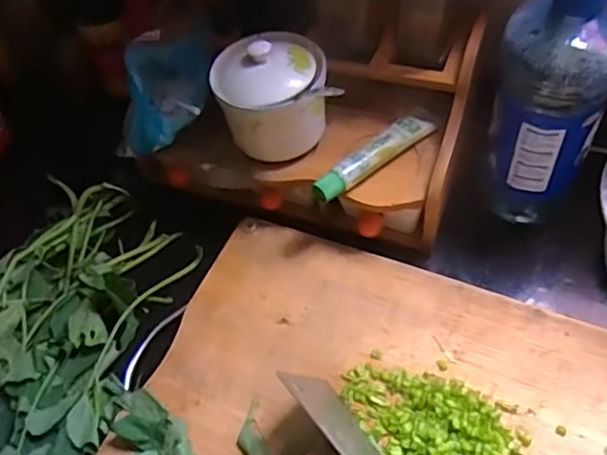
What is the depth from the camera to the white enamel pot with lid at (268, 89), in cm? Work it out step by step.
Opposite edges: (249, 35), (303, 155)
True span across the line of sight ≈ 11.8 cm
Span in pixels = √((303 - 249)² + (155 - 35)²) = 132 px
Focal length ≈ 600 px
Distance from the camera = focal length × true span / span in pixels = 600 × 11.8 / 132 = 53.6 cm
